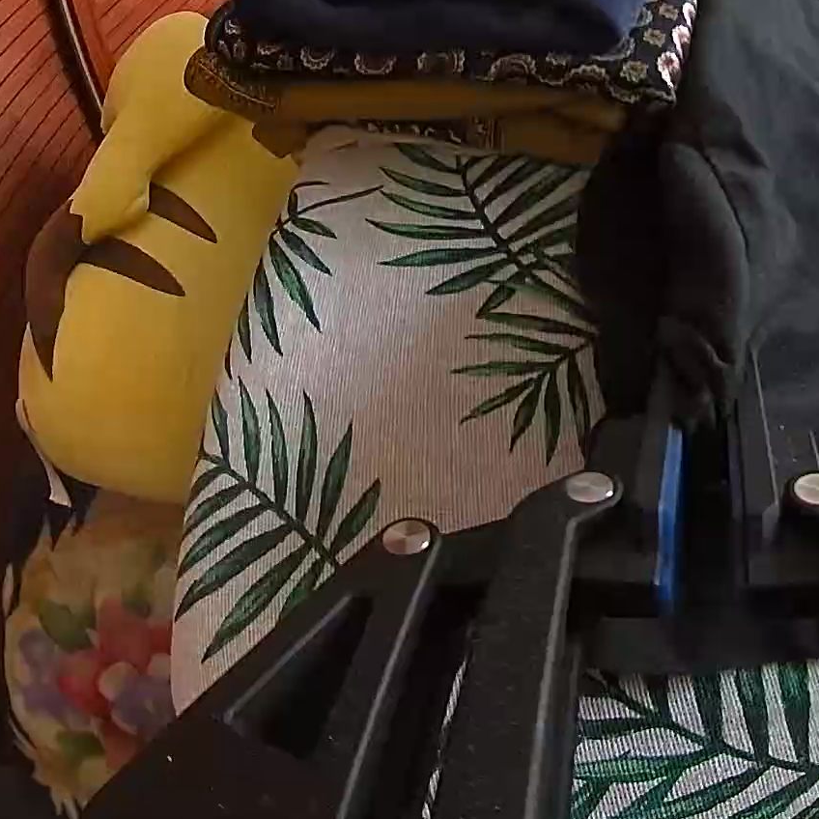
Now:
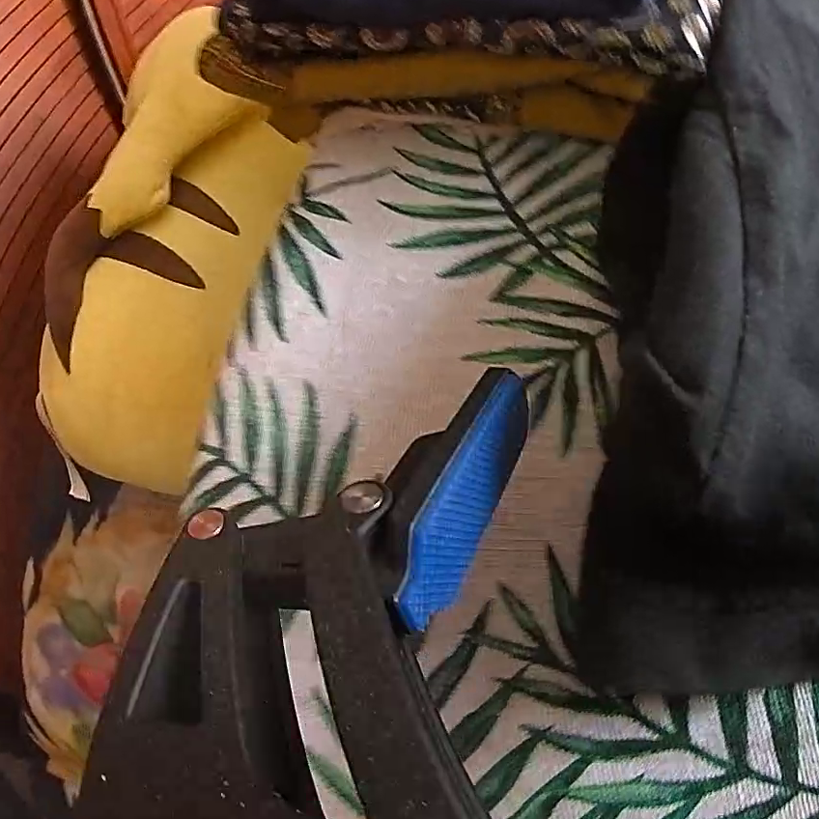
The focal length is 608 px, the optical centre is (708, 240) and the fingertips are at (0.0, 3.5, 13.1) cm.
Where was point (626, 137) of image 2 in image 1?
[601, 162]
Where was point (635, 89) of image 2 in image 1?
[608, 117]
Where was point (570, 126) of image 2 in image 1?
[547, 150]
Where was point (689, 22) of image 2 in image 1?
[662, 56]
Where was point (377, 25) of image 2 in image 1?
[367, 52]
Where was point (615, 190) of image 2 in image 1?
[590, 212]
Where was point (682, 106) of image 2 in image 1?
[654, 134]
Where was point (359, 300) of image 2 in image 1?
[351, 315]
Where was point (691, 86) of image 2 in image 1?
[663, 114]
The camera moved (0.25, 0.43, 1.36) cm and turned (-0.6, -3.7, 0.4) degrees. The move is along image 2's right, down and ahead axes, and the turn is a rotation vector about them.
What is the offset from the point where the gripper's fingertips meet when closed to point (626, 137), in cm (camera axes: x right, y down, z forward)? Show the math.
Match in image 1: (601, 162)
Lens distortion: small
Without the rotation = (601, 162) rotated by (0.6, 3.7, -0.4) degrees = (640, 157)
Shift in y = 157 − 137 = 20 px
Pixels from centre = 157 − 240 = -83 px
Depth = (focal length × move down − pixels from centre × move ahead) / shift = (608 × 0.43 − (-83) × 1.36) / 20 = (261.44 − (-112.88)) / 20 = 374.32 / 20 = 18.7 cm
Right of the camera = (x − centre x) × depth / focal length = (626 − 708) × 18.7 / 608 = -2.5 cm
Down from the camera = (y − centre y) × depth / focal length = (137 − 240) × 18.7 / 608 = -3.2 cm
From the fingertips = (right, down, depth) − fingertips = (-2.5, -3.2, 18.7) − (0.0, 3.5, 13.1) = (-2.5, -6.7, 5.6) cm
Would closing now pinch that exact spot? no
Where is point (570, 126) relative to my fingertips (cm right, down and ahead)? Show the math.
Match in image 1: (547, 150)
Lens distortion: small
Without the rotation = (547, 150) rotated by (0.6, 3.7, -0.4) degrees = (588, 146)
Shift in y = 146 − 126 = 20 px
Pixels from centre = 146 − 240 = -94 px
Depth = (focal length × move down − pixels from centre × move ahead) / shift = (608 × 0.43 − (-94) × 1.36) / 20 = (261.44 − (-127.84)) / 20 = 389.28 / 20 = 19.5 cm
Right of the camera ≈ -4.5 cm
Down from the camera ≈ -3.8 cm
From the fingertips = (right, down, depth) − fingertips = (-4.5, -3.8, 19.5) − (0.0, 3.5, 13.1) = (-4.5, -7.3, 6.4) cm
Would closing now pinch that exact spot? no
